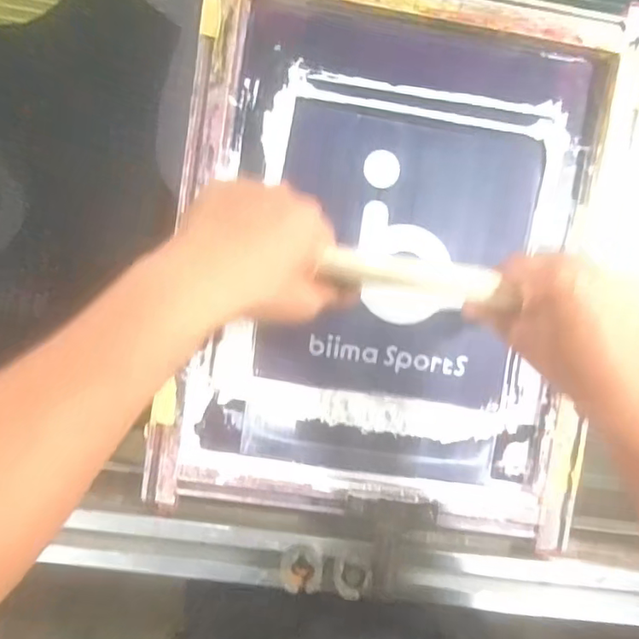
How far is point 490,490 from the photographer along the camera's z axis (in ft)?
1.722

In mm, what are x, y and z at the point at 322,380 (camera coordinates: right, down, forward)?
(3, 59, 534)

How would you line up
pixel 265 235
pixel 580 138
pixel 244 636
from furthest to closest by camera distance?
pixel 580 138 → pixel 244 636 → pixel 265 235

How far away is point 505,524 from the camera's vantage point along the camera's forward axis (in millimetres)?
505

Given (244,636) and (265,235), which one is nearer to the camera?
(265,235)

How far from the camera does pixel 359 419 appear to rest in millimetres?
528

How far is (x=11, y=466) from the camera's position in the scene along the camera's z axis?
0.259 m

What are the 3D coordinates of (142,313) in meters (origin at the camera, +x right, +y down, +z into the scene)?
(-0.092, -0.002, 0.304)

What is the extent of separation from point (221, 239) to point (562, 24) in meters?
0.388

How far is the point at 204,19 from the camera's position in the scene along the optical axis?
1.706 ft

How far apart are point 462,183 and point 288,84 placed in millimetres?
183

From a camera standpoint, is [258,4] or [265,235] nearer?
[265,235]

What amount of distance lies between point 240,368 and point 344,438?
0.388 ft

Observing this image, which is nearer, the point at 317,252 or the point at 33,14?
the point at 317,252

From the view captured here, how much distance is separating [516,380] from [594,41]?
0.314 metres

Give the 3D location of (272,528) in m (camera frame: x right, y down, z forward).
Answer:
(-0.043, 0.196, 0.511)

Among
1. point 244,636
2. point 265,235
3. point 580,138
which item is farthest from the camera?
point 580,138

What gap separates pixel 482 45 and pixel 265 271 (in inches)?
13.15

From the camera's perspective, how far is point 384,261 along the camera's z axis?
1.761 ft

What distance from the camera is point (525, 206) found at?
0.534 meters

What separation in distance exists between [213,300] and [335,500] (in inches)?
10.16

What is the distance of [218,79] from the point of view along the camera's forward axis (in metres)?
0.514

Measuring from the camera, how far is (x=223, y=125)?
20.42 inches
